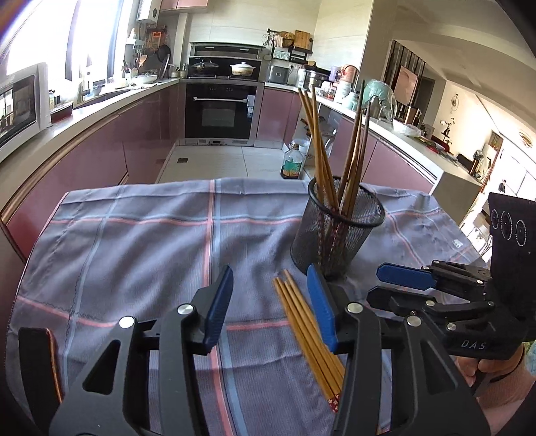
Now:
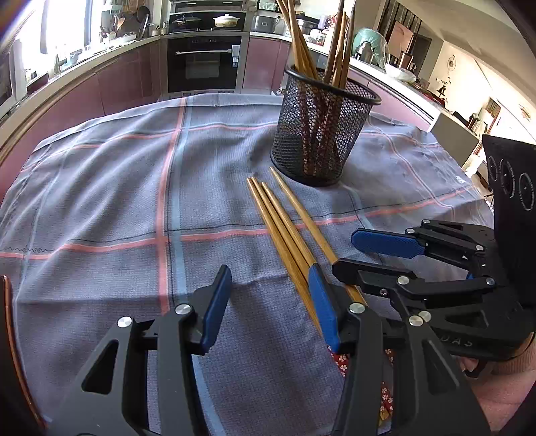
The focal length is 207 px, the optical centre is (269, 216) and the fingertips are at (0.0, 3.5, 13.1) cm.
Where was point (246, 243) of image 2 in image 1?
[274, 332]
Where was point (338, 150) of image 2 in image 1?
[347, 251]
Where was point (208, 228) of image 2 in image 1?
[246, 321]
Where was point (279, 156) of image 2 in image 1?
[298, 257]
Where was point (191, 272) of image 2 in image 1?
[234, 353]
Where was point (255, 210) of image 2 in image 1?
[280, 305]
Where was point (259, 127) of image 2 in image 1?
[280, 221]
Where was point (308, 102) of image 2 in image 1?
[324, 217]
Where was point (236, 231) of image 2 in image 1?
[267, 324]
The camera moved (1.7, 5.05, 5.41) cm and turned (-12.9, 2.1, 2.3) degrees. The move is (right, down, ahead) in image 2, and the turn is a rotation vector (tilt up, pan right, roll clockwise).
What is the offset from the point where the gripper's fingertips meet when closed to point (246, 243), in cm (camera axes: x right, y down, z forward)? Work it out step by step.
Same point in image 1: (274, 332)
Lens distortion: too large to triangulate
Depth ≈ 14.1 cm
Right of the camera = (x - centre x) · depth / focal length = (246 - 269) · 14.1 / 207 = -1.6 cm
Down from the camera = (y - centre y) · depth / focal length = (243 - 216) · 14.1 / 207 = 1.8 cm
Offset = (right, down, depth) - fingertips = (-1.6, 1.8, 14.1) - (0.0, 3.5, 13.1) = (-1.6, -1.7, 1.0) cm
If I closed now, would that point be between the fingertips? maybe
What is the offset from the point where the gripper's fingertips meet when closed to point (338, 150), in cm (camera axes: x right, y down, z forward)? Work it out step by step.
Same point in image 1: (347, 251)
Lens distortion: too large to triangulate
Depth ≈ 16.7 cm
Right of the camera ≈ 6.0 cm
Down from the camera ≈ -5.8 cm
Offset = (right, down, depth) - fingertips = (6.0, -5.8, 16.7) - (0.0, 3.5, 13.1) = (6.0, -9.3, 3.6) cm
If I closed now, would that point be between the fingertips? no
